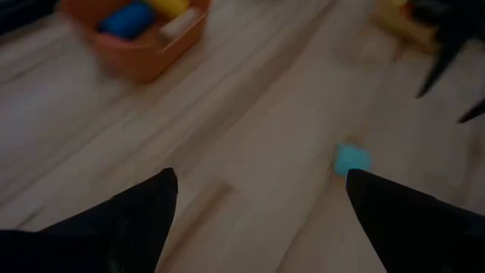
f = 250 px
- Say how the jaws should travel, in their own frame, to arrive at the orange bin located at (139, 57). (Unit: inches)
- left by 4.5 in, up by 1.9 in and forward by 6.1 in
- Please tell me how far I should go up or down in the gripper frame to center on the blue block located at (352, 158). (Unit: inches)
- down by 1.9 in
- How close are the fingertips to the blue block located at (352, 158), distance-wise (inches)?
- 6.8 in
